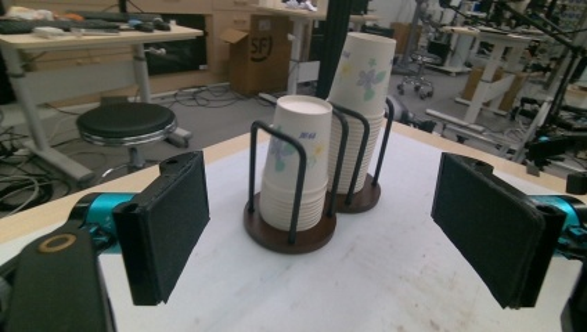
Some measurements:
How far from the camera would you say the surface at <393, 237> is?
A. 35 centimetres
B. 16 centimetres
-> A
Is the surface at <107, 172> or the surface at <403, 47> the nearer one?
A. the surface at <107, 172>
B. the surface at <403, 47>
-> A
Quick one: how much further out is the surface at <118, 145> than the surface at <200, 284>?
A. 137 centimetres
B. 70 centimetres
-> B
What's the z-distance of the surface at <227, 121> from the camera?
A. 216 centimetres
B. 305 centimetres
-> A
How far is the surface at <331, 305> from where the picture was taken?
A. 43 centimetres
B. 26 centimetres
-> B
